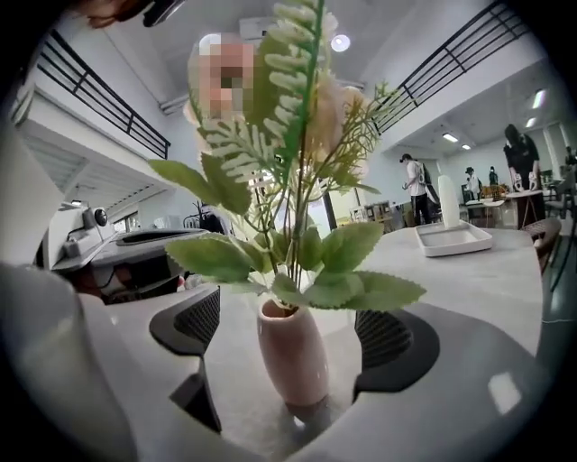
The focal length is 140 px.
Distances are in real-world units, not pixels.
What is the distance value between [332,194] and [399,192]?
2.11 metres

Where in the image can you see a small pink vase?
(293, 361)

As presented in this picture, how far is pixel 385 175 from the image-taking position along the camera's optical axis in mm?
3224

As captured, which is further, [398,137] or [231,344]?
[398,137]

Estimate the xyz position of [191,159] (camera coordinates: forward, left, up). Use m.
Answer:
(2.639, 2.268, 1.582)

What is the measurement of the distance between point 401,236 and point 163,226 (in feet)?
11.59

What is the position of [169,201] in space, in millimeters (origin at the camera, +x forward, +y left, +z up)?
(2585, 2756, 574)

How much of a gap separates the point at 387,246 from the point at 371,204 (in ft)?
6.21

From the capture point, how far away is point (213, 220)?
247.4cm

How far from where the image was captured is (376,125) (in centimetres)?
307.0

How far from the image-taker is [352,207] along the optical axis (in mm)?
3471

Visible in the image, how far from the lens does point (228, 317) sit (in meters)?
0.28

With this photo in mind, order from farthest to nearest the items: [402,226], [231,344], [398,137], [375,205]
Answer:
[402,226]
[398,137]
[375,205]
[231,344]

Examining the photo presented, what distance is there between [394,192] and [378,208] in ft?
6.75

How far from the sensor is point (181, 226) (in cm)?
257.7

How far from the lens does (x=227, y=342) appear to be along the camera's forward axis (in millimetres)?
190

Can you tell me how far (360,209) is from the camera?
84.71 inches

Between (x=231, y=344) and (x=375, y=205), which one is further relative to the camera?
(x=375, y=205)

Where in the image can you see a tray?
(454, 237)
